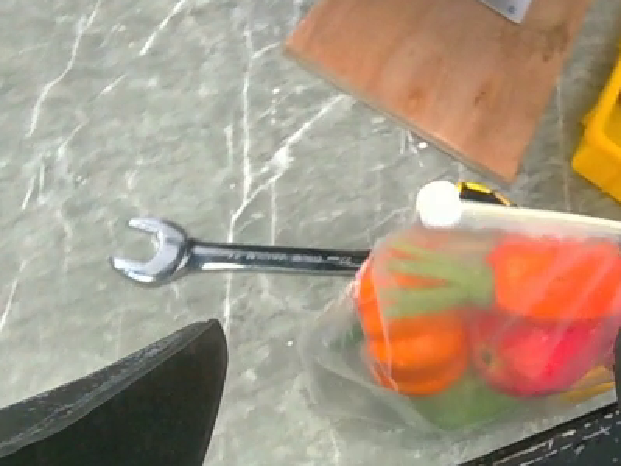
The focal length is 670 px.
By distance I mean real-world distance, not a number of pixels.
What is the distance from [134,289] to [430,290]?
0.236 meters

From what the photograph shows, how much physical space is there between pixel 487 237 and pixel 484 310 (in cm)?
6.1

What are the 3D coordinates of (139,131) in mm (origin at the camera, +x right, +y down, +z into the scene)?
(-120, -73, 524)

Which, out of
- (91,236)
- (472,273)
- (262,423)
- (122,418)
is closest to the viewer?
(122,418)

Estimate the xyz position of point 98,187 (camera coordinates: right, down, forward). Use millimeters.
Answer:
(-141, -30, 500)

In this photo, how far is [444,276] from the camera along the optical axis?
30.2cm

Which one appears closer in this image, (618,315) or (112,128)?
(618,315)

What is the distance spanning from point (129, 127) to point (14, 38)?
102 mm

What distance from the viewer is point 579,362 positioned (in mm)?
307

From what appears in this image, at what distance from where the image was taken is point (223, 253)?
0.494 metres

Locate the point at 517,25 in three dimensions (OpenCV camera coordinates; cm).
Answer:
(20.3, -20.4, 64.1)

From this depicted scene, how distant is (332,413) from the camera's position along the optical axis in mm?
464

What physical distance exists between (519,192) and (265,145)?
0.220m

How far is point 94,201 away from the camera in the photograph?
495mm

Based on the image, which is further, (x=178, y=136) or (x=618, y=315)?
(x=178, y=136)

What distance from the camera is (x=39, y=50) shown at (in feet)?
1.754

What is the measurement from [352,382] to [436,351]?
0.158 m

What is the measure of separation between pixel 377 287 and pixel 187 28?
33.4cm

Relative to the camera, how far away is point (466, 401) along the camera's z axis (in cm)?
36.1

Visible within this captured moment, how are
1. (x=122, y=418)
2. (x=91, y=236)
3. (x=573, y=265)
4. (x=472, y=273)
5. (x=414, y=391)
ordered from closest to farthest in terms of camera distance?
(x=122, y=418) → (x=573, y=265) → (x=472, y=273) → (x=414, y=391) → (x=91, y=236)

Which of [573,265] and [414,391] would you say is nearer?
[573,265]

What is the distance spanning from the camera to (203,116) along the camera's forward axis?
540 millimetres

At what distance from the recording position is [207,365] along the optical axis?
0.470ft
